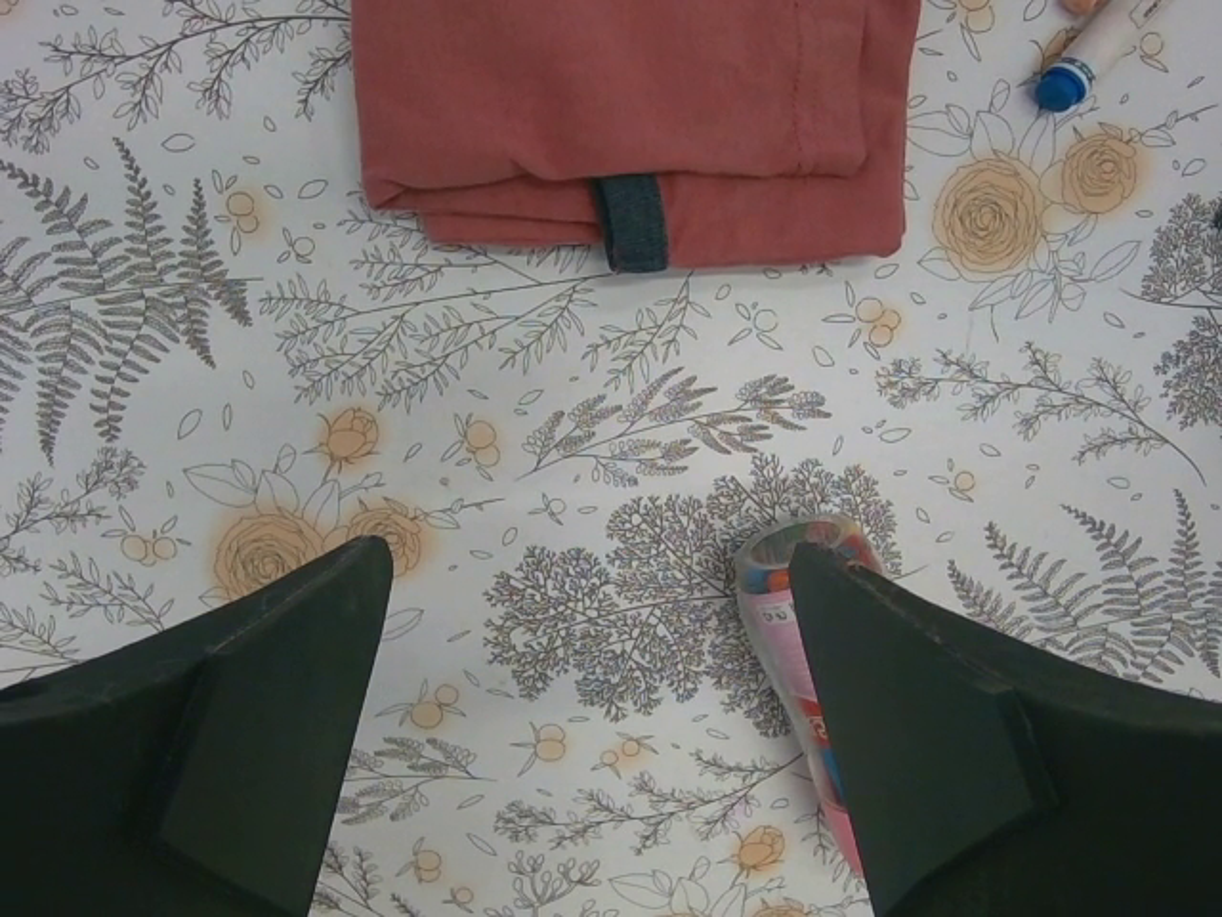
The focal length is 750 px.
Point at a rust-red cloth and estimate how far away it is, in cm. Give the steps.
Position in the image: (760, 106)
Opposite edges: (361, 133), (902, 133)
Size in the image = 902 - 361 = 541 px
True size ≈ 16.9 cm
Distance from the camera = focal length × true size / size in the image = 750 × 16.9 / 541 = 23.4 cm
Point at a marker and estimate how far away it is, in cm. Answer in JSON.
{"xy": [1110, 37], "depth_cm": 23.6}
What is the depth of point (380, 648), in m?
0.272
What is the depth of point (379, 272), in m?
0.251
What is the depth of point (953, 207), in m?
0.255
